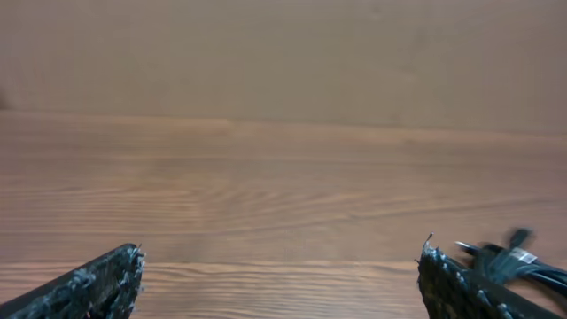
The distance between the lens and pixel (368, 258) is 0.315 m.
The distance between the lens and pixel (151, 275) is 0.278 m.
The distance between the lens and pixel (154, 228) is 0.330 m.
The distance between the lens and pixel (28, 151) is 0.449 m.
The distance between the lens and pixel (512, 222) is 0.383 m.
The distance between the lens and pixel (40, 245) is 0.298 m.
In this image, the depth of pixel (475, 252) is roughly 0.313 m.
